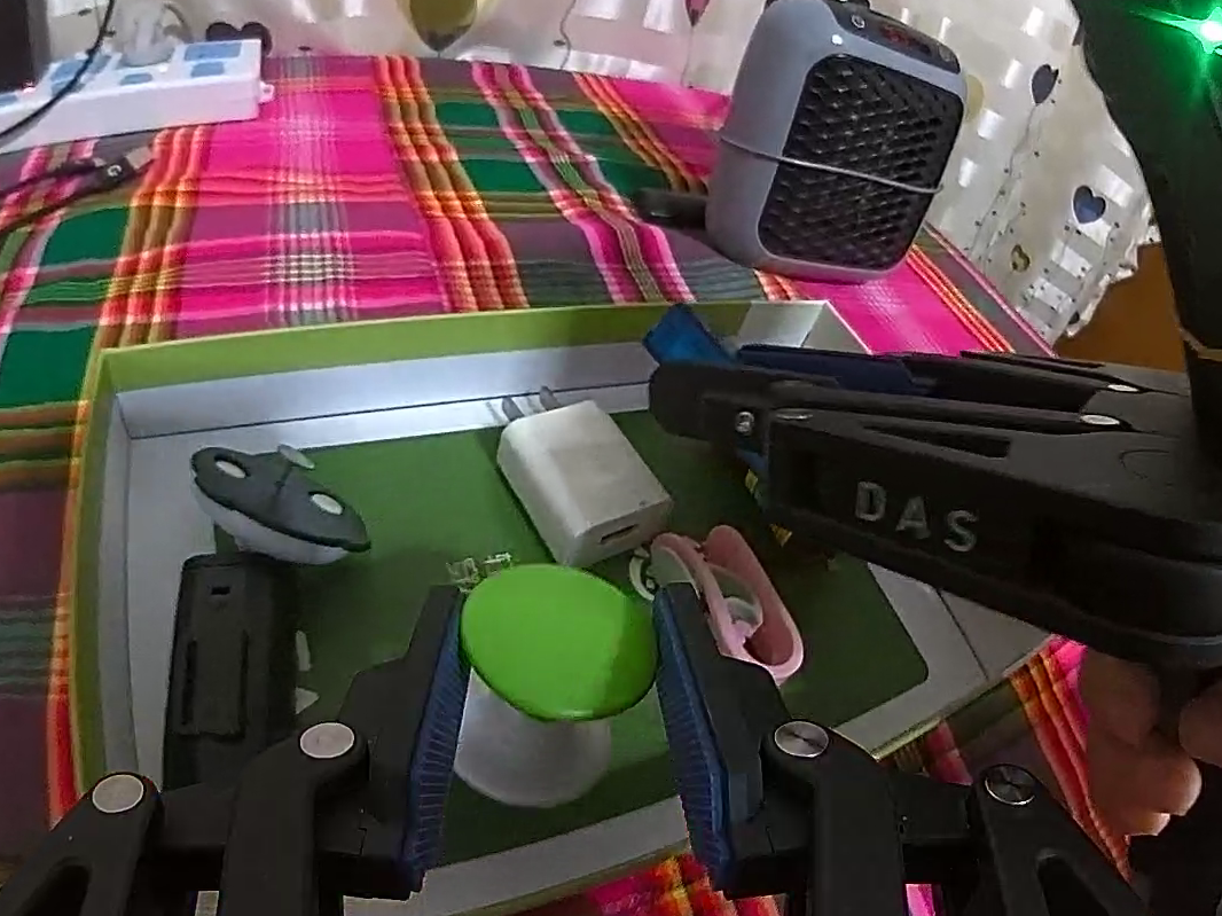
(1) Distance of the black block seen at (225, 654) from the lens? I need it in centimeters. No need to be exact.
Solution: 13 centimeters
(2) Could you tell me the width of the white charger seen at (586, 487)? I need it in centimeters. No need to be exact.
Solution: 3 centimeters
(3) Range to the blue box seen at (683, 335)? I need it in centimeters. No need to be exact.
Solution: 18 centimeters
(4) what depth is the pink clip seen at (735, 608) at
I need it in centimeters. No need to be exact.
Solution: 17 centimeters
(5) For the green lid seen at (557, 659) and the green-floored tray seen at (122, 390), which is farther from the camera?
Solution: the green-floored tray
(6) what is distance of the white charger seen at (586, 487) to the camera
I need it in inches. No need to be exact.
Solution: 7 inches
